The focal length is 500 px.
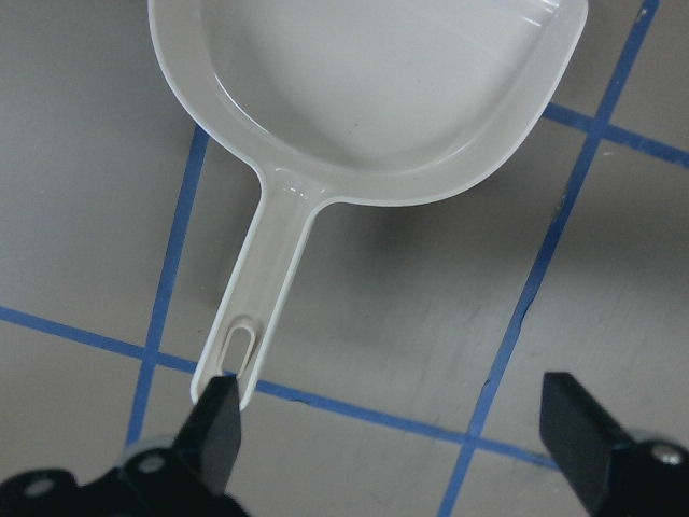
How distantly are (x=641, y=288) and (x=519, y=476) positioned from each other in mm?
165

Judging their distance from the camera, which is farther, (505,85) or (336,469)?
(336,469)

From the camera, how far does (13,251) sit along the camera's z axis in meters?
0.34

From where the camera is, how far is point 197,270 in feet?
1.12

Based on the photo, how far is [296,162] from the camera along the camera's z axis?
308 mm

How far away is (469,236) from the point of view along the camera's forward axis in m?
0.34

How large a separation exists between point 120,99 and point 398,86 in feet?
0.57

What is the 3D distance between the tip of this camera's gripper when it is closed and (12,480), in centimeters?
10.0

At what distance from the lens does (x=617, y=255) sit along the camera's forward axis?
0.34m

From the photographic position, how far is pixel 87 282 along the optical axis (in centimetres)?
34.1

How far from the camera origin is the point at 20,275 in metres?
0.34

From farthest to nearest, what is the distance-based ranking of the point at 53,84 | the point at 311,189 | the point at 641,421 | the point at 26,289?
the point at 641,421 → the point at 26,289 → the point at 53,84 → the point at 311,189

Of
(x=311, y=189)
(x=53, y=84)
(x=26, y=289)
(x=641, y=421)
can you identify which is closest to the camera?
(x=311, y=189)

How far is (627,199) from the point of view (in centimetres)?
33.3

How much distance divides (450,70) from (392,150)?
6.0cm

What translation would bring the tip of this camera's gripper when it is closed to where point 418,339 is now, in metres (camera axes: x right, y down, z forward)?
(0.034, 0.019, 0.195)

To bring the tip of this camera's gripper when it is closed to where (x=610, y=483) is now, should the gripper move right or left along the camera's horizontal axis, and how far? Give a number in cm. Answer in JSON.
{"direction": "right", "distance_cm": 3.0}

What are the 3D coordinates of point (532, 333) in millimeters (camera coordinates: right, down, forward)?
(126, 54, 354)

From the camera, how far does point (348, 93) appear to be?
31.3 centimetres

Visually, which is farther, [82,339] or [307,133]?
[82,339]

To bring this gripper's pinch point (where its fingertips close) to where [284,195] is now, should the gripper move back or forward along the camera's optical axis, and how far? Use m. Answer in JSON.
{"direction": "forward", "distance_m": 0.117}

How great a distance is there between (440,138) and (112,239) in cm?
22.6

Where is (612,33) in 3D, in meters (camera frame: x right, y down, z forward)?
(0.160, -0.138, 0.310)

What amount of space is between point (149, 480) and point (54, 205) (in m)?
0.30

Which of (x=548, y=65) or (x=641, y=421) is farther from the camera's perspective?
(x=641, y=421)

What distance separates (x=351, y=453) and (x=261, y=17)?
303 mm

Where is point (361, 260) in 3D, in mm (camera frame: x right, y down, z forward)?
(5, 2, 340)
